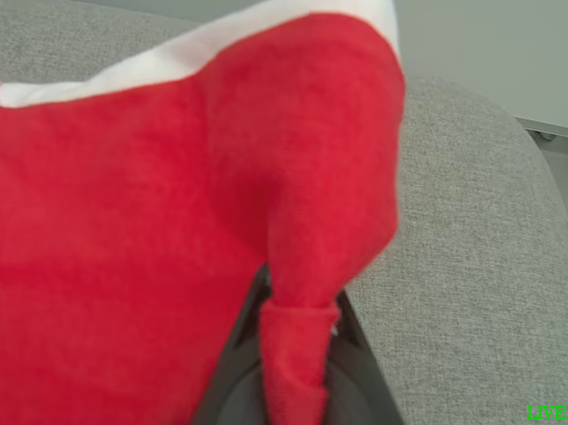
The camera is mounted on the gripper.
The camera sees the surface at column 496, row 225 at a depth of 0.220 m.
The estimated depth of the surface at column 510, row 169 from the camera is 0.240 m.
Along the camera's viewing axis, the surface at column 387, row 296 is 0.187 m out.
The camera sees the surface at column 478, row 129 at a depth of 0.245 m.
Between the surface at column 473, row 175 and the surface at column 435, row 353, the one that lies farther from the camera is the surface at column 473, row 175.
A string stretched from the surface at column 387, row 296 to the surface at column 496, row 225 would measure 0.071 m.
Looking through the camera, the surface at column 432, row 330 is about 0.187 m away.
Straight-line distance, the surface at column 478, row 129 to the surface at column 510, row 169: 0.025 m.
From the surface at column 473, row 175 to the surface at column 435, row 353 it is 0.090 m.
